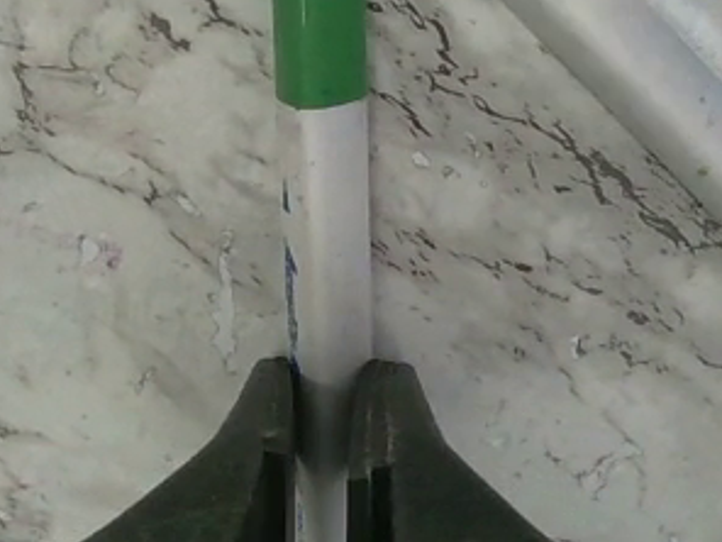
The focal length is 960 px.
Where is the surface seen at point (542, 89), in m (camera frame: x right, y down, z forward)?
(0.025, -0.025, 0.134)

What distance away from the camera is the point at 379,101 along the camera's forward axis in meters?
0.136

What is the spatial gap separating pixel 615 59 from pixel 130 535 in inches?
3.44

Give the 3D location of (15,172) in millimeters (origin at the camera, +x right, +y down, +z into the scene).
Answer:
(-51, -15, 143)

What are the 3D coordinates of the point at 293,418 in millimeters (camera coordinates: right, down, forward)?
(-8, 18, 115)

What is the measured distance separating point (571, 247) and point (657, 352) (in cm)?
2.2

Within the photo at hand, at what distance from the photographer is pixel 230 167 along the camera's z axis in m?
0.141

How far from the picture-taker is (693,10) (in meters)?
0.129

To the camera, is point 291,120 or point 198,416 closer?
point 291,120

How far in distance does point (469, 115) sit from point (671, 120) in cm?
2.8

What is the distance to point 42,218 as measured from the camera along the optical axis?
146 millimetres

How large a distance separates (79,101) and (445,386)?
2.76 inches

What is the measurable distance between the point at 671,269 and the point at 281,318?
6.0 cm

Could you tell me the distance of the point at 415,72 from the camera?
13.4cm

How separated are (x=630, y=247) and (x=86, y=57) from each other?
0.083 meters

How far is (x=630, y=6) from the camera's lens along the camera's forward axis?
126 millimetres

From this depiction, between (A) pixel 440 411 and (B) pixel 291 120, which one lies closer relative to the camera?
(B) pixel 291 120

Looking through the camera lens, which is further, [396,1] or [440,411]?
[440,411]

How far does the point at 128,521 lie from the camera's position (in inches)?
3.41

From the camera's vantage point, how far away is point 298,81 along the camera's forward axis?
126 millimetres

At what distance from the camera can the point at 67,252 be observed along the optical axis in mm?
148
